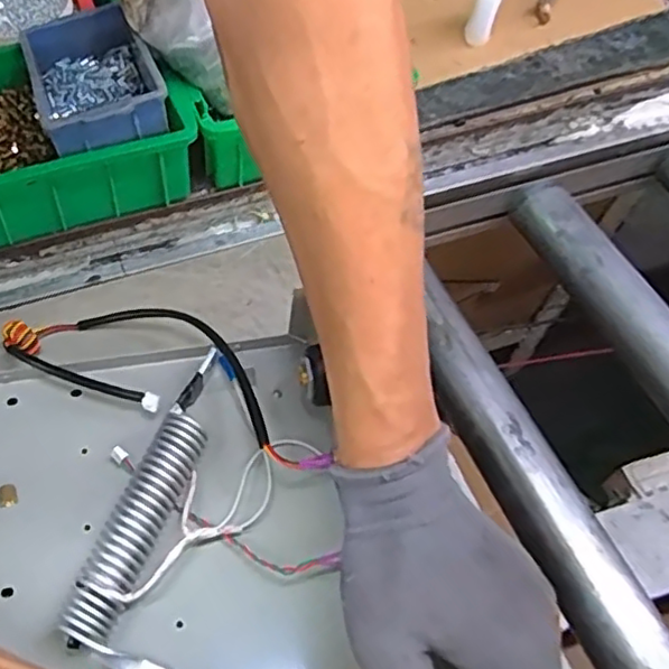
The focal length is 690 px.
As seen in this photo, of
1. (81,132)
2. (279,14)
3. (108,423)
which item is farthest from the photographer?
(81,132)

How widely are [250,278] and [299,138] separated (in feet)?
0.920

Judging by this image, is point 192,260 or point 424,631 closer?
point 424,631

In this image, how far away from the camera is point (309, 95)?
269mm

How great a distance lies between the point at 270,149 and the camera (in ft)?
0.960

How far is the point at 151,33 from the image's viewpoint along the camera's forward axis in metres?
0.524

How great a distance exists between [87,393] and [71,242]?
160 millimetres

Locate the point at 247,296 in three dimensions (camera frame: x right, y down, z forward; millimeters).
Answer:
(-73, -30, 541)

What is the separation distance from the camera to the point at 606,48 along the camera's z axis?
721mm

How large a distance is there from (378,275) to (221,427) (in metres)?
0.208

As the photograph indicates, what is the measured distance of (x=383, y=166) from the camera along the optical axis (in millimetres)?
284

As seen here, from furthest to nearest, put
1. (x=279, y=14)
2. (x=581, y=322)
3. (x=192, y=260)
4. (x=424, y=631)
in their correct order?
(x=581, y=322) > (x=192, y=260) > (x=424, y=631) > (x=279, y=14)

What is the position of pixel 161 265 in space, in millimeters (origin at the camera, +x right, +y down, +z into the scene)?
(-145, -58, 551)

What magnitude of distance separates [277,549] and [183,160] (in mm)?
303

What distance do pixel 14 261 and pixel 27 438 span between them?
171 millimetres

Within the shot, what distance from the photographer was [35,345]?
1.552 feet

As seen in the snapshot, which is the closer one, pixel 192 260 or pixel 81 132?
pixel 81 132

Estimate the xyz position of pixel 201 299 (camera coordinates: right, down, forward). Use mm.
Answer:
(-110, -28, 539)

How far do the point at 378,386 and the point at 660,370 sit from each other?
1.147ft

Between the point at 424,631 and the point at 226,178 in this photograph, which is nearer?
the point at 424,631

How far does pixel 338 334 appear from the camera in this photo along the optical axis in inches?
12.17

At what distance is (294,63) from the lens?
26.6 centimetres

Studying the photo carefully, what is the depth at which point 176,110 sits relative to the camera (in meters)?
0.523
